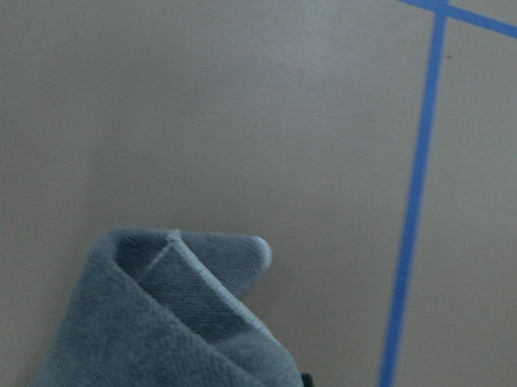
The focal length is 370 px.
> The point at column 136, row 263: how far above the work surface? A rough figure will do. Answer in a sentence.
It's 25 millimeters up.
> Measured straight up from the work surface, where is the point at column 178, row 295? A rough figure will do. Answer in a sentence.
Its height is 31 millimeters.
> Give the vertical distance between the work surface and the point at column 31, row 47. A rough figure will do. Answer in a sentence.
It's 0 millimeters up.
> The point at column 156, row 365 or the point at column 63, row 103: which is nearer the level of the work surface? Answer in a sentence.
The point at column 63, row 103 is lower.
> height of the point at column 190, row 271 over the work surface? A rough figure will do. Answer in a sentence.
Its height is 30 millimeters.
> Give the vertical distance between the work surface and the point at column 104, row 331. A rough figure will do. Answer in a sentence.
Its height is 41 millimeters.
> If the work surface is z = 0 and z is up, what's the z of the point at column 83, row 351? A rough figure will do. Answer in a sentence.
Its height is 36 millimeters.
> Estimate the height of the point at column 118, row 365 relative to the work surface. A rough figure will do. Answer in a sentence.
It's 51 millimeters up.
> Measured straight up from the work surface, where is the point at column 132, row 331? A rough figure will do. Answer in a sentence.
It's 52 millimeters up.
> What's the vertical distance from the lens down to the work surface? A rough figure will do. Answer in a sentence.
It's 228 millimeters up.
